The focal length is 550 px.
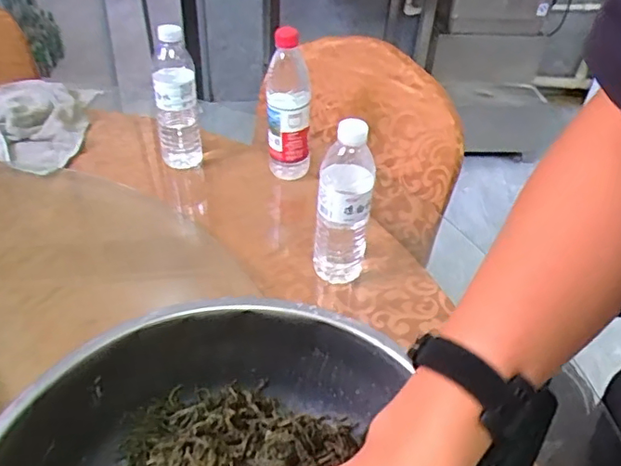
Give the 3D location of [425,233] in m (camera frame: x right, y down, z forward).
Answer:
(0.184, 0.001, 0.884)

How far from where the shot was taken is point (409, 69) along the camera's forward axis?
84.1 cm

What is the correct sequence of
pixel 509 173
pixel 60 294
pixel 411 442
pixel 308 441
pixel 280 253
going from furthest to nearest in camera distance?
pixel 509 173 > pixel 280 253 > pixel 60 294 > pixel 308 441 > pixel 411 442

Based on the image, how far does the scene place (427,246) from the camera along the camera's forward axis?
2.939 feet

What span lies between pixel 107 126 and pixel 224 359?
640 millimetres

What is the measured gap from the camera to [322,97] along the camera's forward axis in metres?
0.927

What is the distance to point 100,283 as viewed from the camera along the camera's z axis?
0.679m

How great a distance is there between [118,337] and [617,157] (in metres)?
0.373

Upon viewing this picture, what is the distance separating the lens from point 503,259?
325 millimetres

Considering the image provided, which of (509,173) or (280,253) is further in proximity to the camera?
(509,173)

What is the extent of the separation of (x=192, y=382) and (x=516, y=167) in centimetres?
204.0

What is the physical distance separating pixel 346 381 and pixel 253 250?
31.1 cm

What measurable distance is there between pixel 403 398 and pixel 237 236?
1.631 ft

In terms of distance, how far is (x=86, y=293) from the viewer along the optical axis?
66.9 cm

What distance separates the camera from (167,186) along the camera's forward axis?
0.906m

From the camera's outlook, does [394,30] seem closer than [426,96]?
No

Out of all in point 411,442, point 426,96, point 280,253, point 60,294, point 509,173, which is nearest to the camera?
point 411,442

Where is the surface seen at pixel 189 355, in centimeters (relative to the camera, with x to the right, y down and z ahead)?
(-10.6, 10.8, 48.7)

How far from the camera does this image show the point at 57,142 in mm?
924

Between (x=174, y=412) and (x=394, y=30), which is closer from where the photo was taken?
(x=174, y=412)

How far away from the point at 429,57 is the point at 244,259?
159.6cm

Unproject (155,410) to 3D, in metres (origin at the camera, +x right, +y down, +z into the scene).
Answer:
(-0.134, 0.154, 0.479)

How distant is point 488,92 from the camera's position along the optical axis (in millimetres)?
2327
